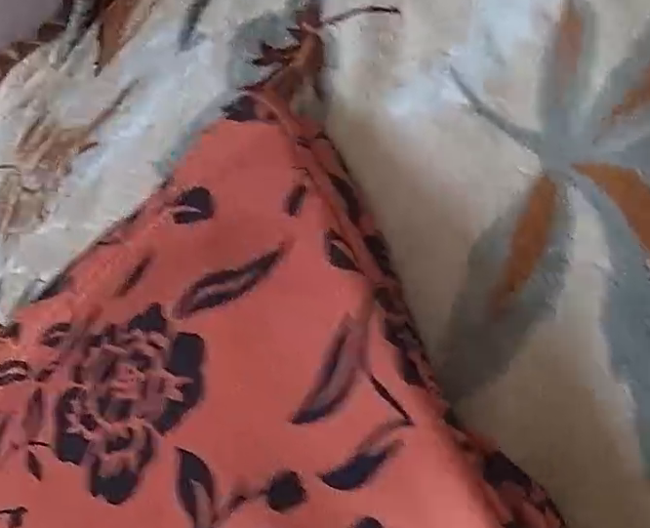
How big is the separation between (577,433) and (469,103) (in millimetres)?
121

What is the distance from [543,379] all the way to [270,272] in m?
0.088

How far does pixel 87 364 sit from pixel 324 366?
0.113 metres

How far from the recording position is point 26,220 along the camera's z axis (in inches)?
14.78

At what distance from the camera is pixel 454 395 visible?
15.8 cm

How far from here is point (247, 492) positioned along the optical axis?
0.148m

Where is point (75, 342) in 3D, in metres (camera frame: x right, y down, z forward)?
(-0.104, 0.030, 0.235)

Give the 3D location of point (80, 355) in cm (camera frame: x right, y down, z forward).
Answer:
(-9.8, 3.5, 22.6)

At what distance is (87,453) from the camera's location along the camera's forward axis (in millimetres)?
196

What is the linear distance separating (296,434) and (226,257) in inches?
3.04

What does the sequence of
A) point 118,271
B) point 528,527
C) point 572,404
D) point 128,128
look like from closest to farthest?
point 528,527 → point 572,404 → point 118,271 → point 128,128

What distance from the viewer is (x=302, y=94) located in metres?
0.267

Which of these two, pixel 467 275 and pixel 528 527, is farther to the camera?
pixel 467 275

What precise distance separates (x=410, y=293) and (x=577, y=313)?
0.176 feet

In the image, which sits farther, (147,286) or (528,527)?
(147,286)

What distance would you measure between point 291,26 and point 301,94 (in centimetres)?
5.9

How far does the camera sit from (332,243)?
6.80 inches

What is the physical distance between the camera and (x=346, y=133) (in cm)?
23.6

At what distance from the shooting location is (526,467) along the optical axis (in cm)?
13.7

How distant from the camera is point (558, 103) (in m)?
0.186

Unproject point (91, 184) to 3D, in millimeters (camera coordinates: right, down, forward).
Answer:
(-137, -54, 346)

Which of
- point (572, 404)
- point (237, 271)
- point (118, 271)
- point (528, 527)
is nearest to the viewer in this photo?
point (528, 527)

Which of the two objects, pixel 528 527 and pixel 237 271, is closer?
pixel 528 527
